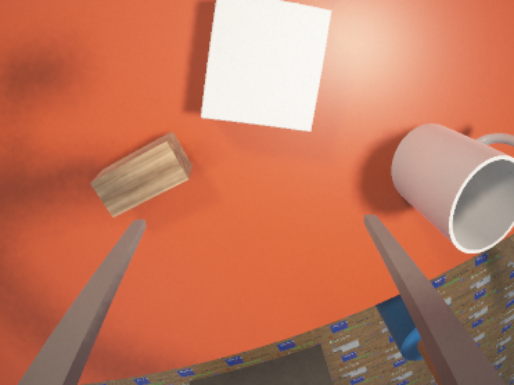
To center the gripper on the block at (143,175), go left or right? left
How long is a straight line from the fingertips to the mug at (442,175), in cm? Something like 16.8 cm.
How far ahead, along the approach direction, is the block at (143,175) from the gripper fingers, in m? The block at (143,175): 0.116 m.
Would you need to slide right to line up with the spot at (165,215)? Nope
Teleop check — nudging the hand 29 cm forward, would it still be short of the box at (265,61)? Nope
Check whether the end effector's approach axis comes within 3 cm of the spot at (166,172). Nope
